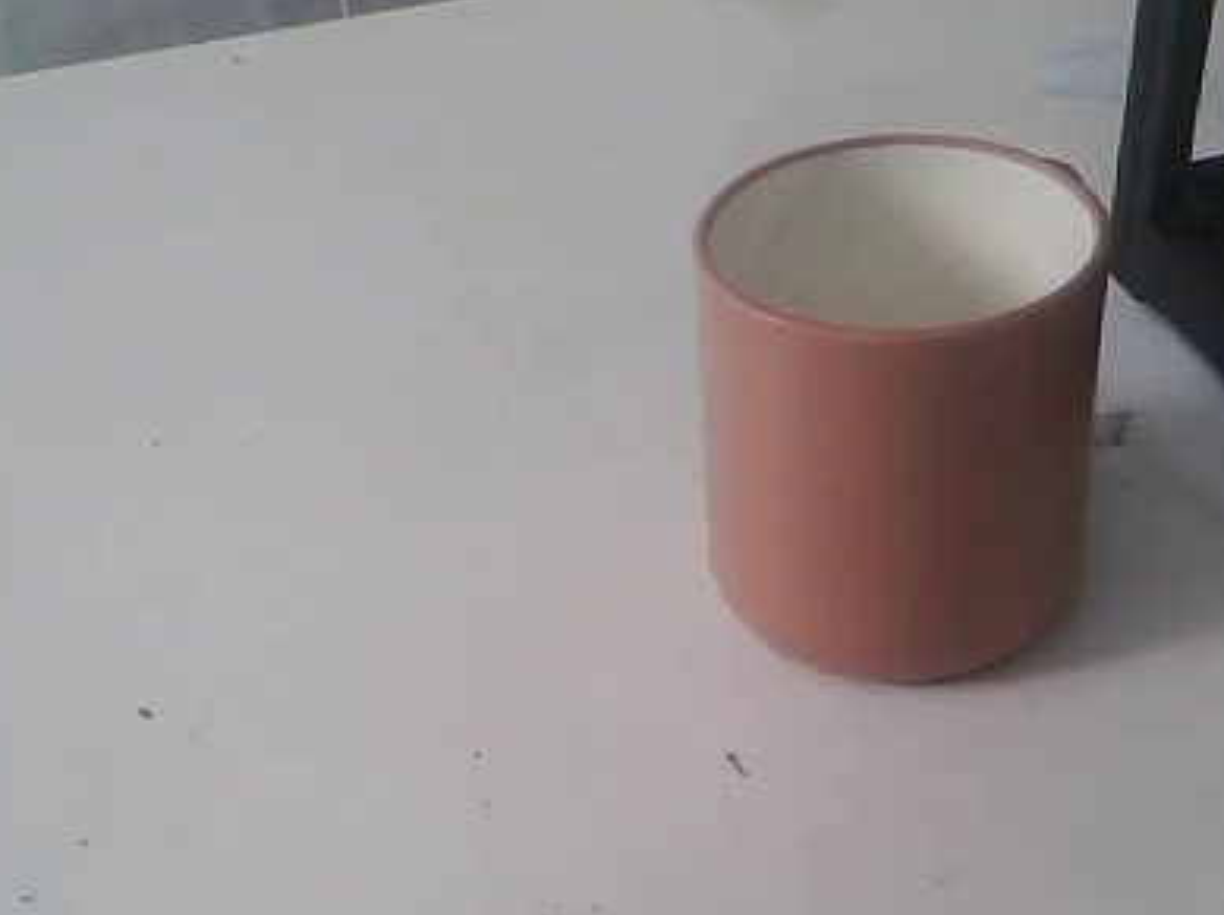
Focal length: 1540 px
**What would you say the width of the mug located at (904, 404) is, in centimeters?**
About 8cm, judging by the image.

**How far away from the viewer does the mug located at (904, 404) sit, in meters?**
It's roughly 0.28m from the lens.

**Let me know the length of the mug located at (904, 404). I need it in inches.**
Somewhere around 5in.

